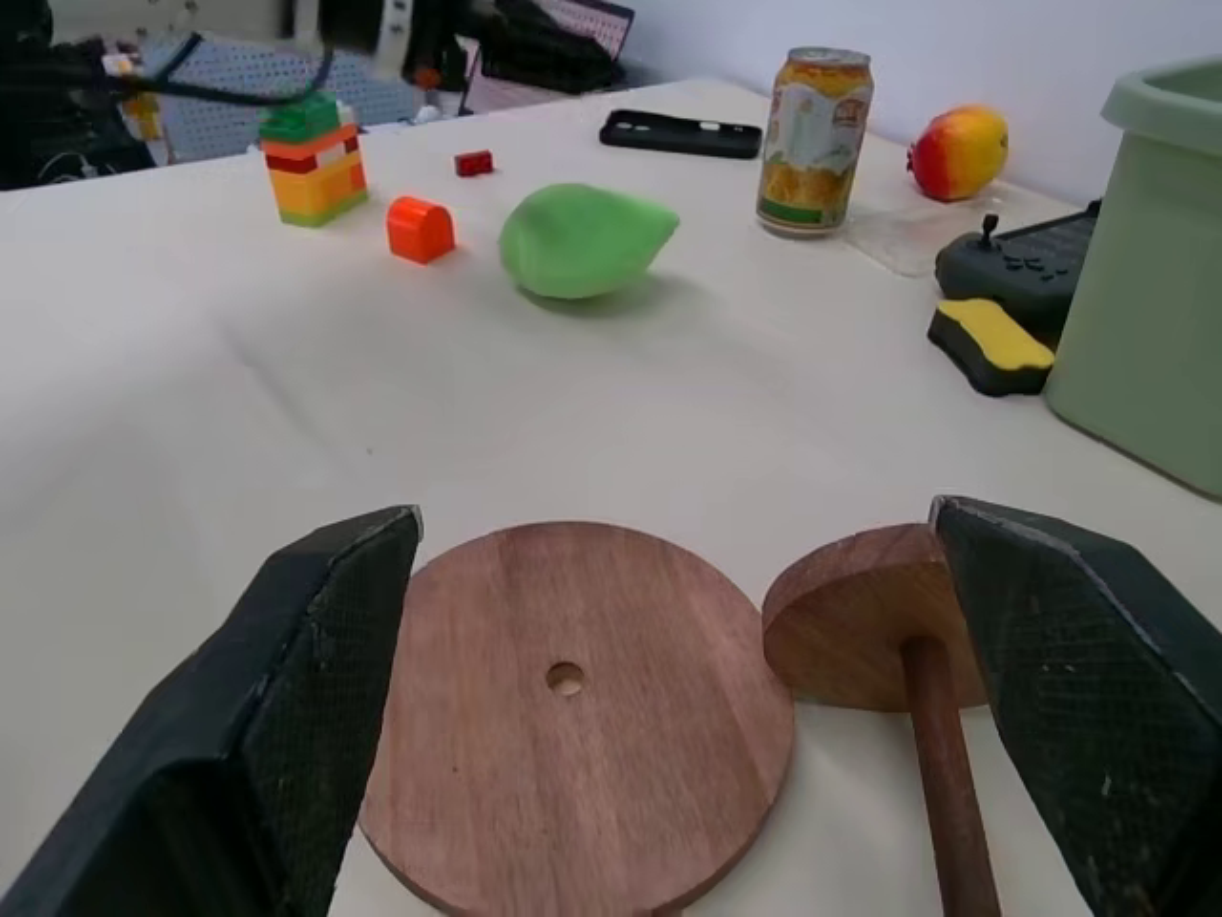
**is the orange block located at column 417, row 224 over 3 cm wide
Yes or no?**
yes

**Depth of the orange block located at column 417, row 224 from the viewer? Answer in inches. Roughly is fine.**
19 in

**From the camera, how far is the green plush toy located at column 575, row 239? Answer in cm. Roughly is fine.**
42 cm

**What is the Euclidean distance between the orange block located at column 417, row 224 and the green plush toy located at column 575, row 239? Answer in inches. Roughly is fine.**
5 in

